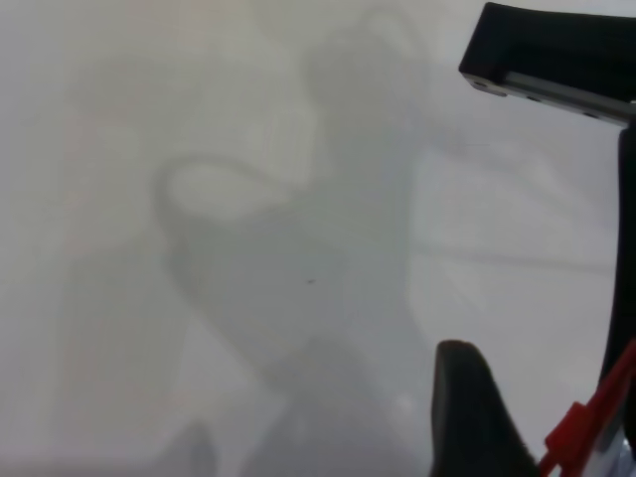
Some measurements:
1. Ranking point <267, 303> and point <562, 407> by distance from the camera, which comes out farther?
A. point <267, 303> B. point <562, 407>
B
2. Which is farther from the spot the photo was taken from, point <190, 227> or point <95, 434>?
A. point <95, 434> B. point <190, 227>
B
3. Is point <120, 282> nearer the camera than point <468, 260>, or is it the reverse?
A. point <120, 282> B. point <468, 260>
A
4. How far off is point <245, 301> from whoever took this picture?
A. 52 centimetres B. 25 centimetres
B
